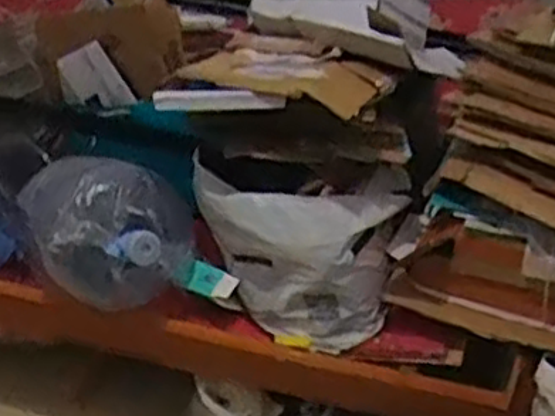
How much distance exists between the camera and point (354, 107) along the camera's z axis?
4.404 feet

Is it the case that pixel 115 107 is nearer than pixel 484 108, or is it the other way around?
pixel 484 108

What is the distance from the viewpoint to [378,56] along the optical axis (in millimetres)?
1475

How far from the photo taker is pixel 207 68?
1.357 metres

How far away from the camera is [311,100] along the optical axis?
51.02 inches

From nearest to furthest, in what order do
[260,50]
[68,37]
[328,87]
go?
[328,87] → [260,50] → [68,37]

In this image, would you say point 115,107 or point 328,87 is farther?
point 115,107

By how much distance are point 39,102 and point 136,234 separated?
0.648 metres

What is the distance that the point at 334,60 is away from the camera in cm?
143.5

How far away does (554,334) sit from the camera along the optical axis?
1.346 m

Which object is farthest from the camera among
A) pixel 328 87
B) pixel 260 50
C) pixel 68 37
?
pixel 68 37

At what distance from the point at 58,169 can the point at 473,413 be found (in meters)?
0.825

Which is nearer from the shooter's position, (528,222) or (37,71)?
(528,222)

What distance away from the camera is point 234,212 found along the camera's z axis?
142.3cm

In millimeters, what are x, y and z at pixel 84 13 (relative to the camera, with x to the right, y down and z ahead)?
(-370, -374, 1653)

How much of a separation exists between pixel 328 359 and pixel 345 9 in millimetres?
792

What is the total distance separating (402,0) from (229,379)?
2.769 ft

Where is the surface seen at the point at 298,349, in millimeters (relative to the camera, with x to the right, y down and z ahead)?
(35, 233, 1431)

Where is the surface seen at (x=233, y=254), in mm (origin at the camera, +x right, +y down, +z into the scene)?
(-75, 79, 1472)

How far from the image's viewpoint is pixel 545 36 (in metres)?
1.376

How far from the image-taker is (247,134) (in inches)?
54.73

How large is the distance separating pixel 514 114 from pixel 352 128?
10.28 inches

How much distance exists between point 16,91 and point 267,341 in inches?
33.76
